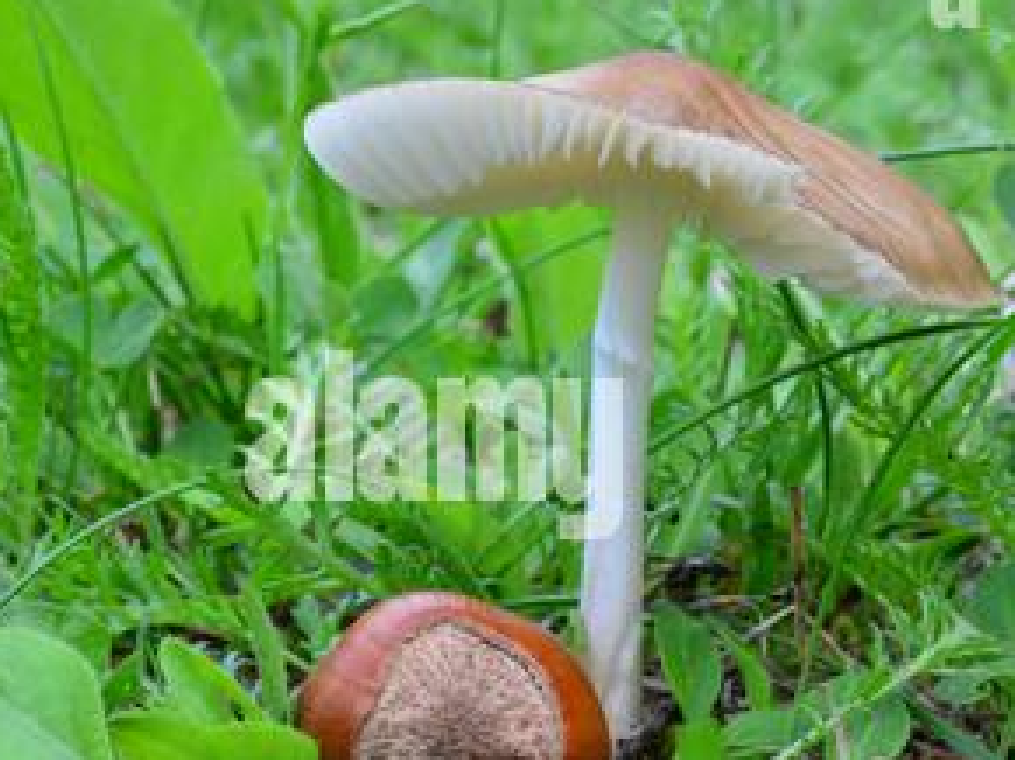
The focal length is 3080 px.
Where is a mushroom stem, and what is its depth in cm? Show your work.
Pixel: (624, 457)
Endpoints: (610, 730), (645, 197)
Span in pixels = √((645 − 610)² + (730 − 197)²) = 534 px
Actual span ≈ 3.7 cm
Depth = focal length × actual span / span in pixels = 3080 × 3.7 / 534 = 21.3 cm
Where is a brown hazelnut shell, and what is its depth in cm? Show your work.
Pixel: (372, 670)
Endpoints: (302, 688), (607, 726)
Span in pixels = √((607 − 302)² + (726 − 688)²) = 307 px
Actual span ≈ 2.0 cm
Depth = focal length × actual span / span in pixels = 3080 × 2.0 / 307 = 20.1 cm
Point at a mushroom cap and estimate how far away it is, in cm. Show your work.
Pixel: (670, 159)
Endpoints: (320, 110), (978, 257)
Span in pixels = √((978 − 320)² + (257 − 110)²) = 674 px
Actual span ≈ 4.3 cm
Depth = focal length × actual span / span in pixels = 3080 × 4.3 / 674 = 19.6 cm
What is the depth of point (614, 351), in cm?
21.4
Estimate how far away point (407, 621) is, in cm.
20.0
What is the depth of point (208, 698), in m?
0.201
